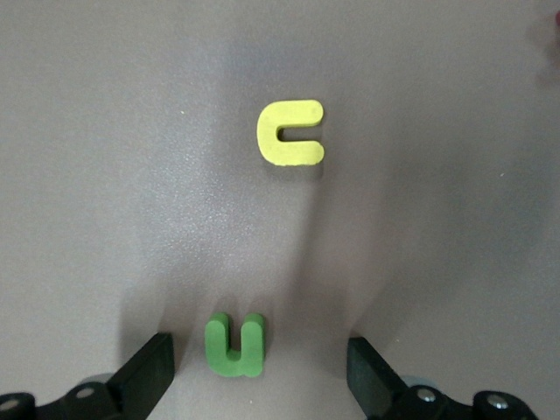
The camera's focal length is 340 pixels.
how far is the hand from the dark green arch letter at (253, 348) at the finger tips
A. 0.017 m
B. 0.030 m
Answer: B
